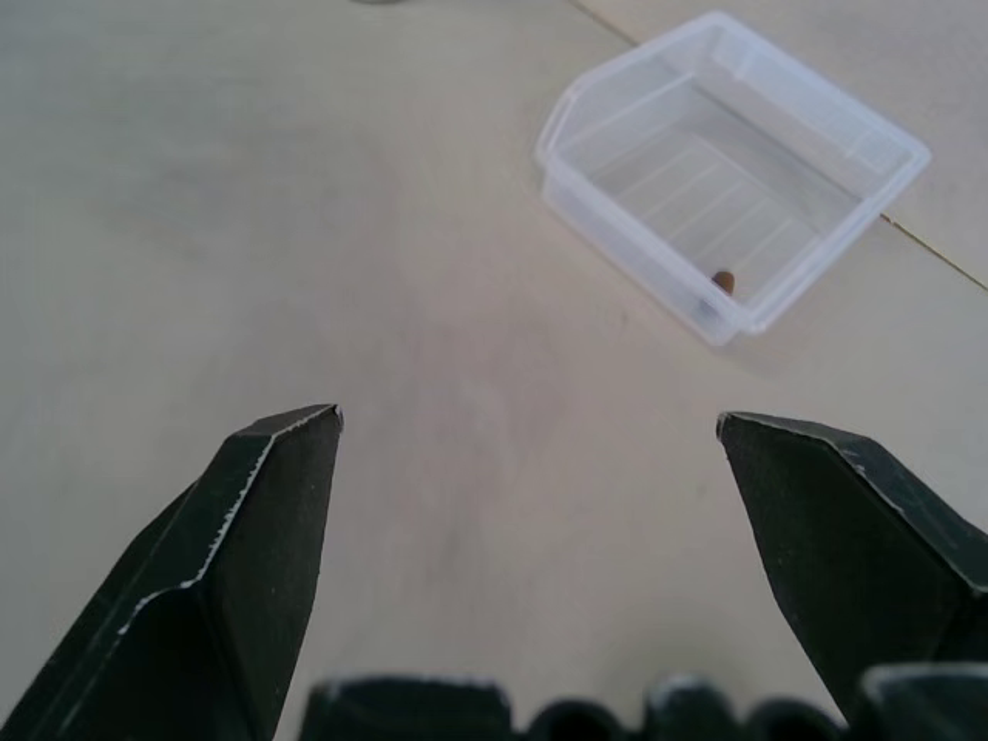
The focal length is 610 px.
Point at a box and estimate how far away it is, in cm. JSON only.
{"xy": [729, 165], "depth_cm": 27.8}
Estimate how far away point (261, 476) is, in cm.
6.9
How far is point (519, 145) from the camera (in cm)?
25.9
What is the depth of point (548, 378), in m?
0.202
